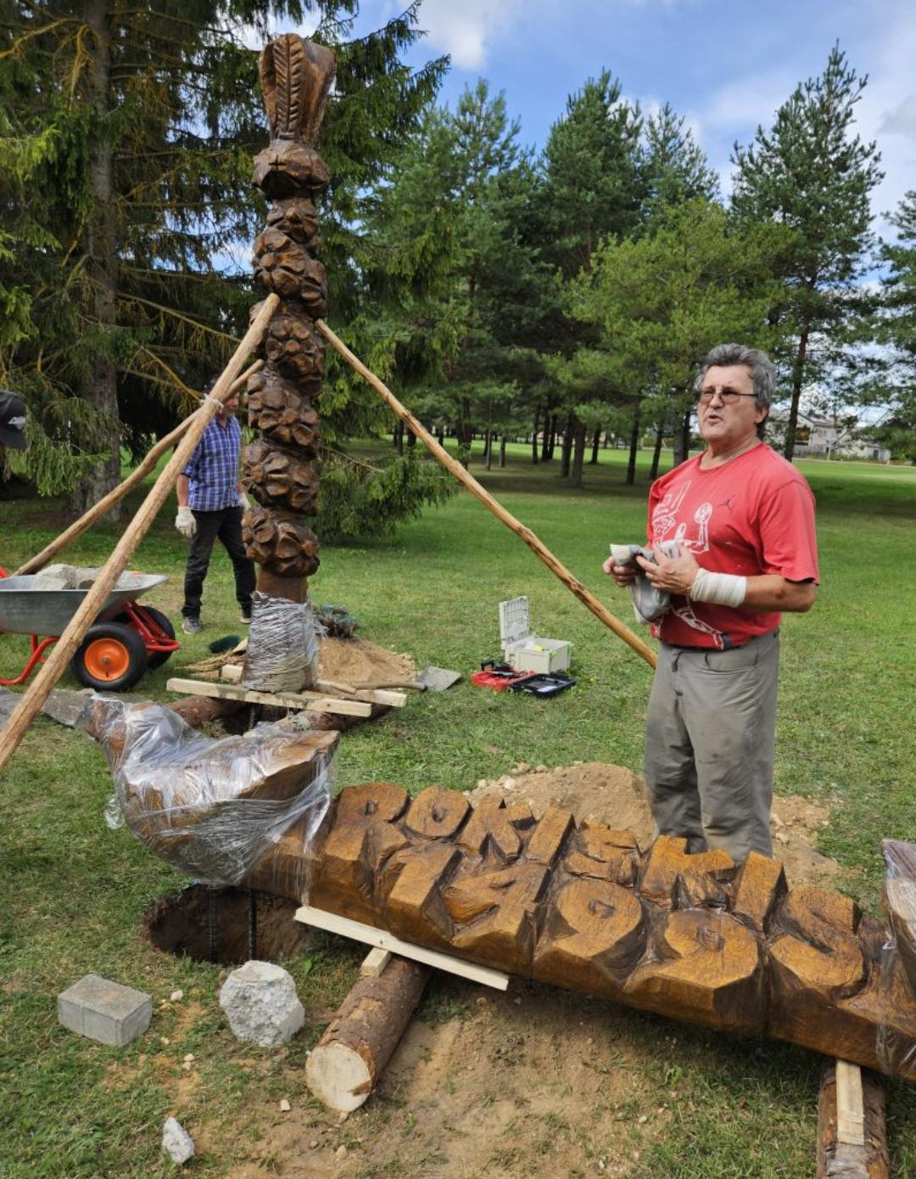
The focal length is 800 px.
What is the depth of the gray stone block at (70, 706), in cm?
449.6
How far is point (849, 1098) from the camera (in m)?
1.914
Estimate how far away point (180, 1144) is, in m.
1.903
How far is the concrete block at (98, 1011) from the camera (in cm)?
226.8
